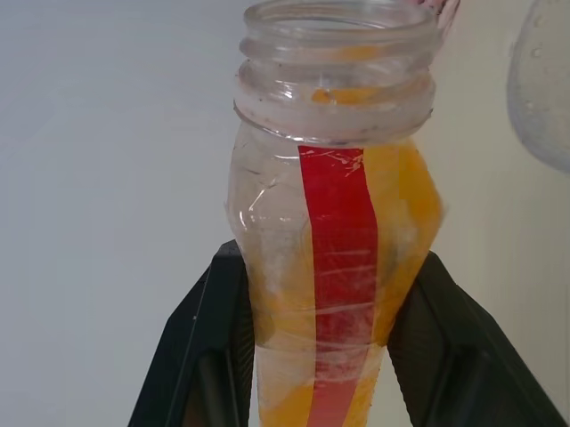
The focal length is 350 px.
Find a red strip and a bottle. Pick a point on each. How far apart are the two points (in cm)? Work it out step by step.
Red strip: pixel (349, 284), depth ≈ 6.6 cm
Bottle: pixel (335, 206), depth ≈ 7.6 cm
Difference across the image ≈ 1.5 cm
Depth difference = 7.6 − 6.6 = 1.0 cm
Distance = √(difference across the image² + depth difference²) = √(1.5² + 1.0²) = 1.8 cm
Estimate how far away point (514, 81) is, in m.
0.327
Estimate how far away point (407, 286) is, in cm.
6.9
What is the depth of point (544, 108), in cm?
28.4
